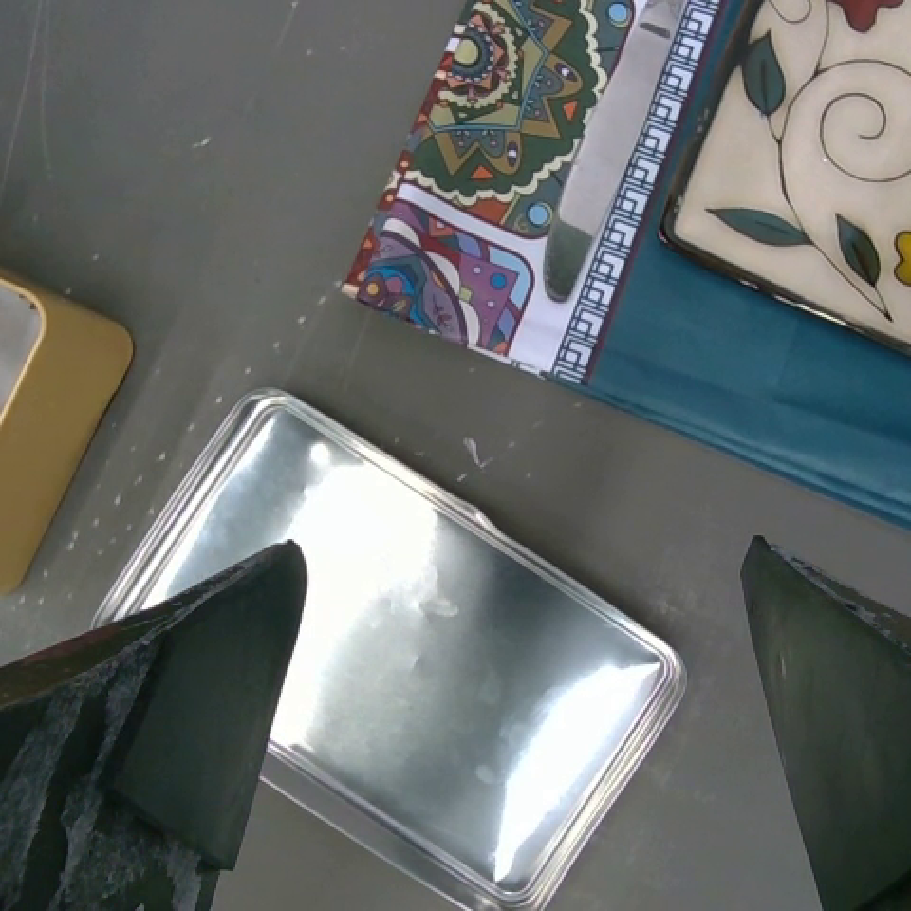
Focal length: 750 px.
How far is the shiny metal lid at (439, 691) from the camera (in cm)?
28.1
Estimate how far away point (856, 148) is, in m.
0.276
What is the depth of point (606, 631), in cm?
27.8
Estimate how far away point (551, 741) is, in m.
0.277
